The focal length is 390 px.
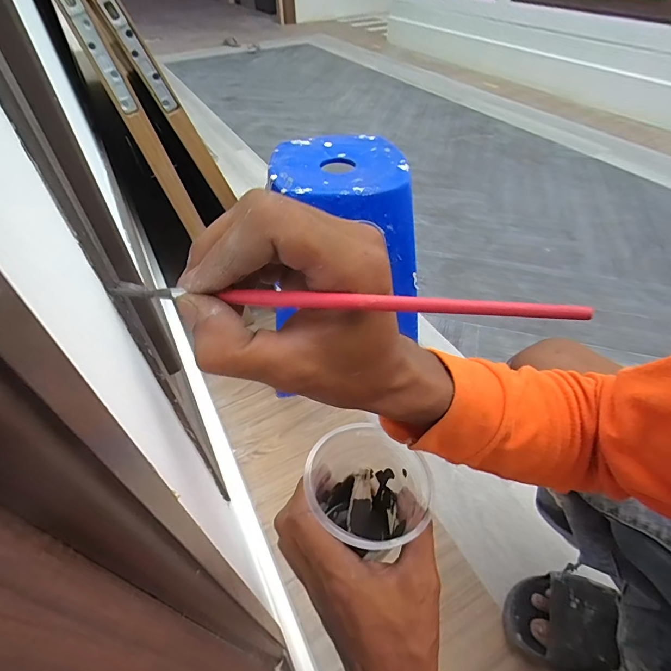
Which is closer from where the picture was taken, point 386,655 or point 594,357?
point 386,655

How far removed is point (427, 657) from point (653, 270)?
144.2 centimetres

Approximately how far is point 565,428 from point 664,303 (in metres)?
1.190

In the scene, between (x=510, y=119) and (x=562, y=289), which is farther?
(x=510, y=119)

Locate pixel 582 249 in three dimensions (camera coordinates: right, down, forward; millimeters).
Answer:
(831, -289, 1322)

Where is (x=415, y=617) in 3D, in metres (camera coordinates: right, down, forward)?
(0.052, 0.181, 0.252)

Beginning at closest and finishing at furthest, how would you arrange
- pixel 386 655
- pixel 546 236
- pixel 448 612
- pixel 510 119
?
pixel 386 655 → pixel 448 612 → pixel 546 236 → pixel 510 119

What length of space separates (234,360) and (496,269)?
4.192 feet

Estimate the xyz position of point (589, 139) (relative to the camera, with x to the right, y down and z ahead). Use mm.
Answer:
(1313, -1015, 2032)

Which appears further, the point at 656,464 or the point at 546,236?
the point at 546,236

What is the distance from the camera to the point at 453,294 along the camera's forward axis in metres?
1.233

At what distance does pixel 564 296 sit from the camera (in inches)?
47.12

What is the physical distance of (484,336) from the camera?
3.482 ft

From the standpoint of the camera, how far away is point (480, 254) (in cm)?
134.5

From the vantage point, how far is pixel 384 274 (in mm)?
163

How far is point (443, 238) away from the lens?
1.427 metres

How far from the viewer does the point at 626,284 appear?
1.215 m

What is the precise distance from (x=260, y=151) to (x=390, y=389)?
7.003 feet

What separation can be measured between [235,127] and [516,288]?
2005mm

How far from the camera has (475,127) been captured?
90.93 inches

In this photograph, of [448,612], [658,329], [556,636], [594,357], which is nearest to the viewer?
[594,357]

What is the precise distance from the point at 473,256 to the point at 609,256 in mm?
439

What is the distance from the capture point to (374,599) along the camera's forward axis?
254 mm
